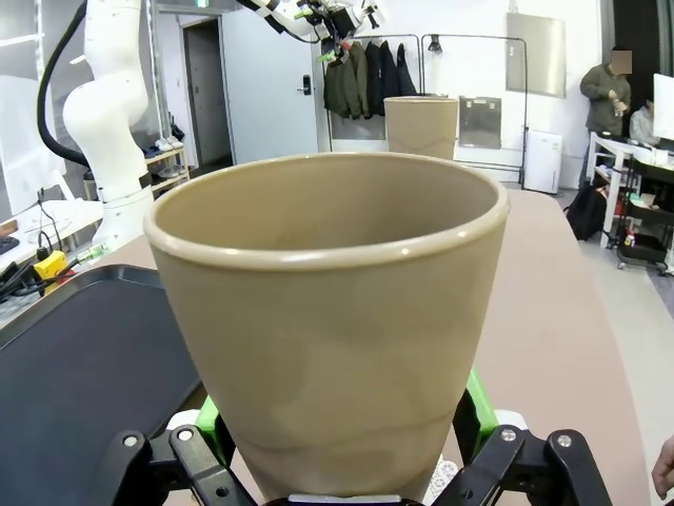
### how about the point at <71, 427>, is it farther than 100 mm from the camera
Yes

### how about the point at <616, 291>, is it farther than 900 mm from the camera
Yes

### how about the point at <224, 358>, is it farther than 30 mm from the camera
Yes

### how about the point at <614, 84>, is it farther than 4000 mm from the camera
No

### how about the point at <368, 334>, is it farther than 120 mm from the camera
No

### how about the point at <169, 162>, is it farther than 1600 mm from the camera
Yes

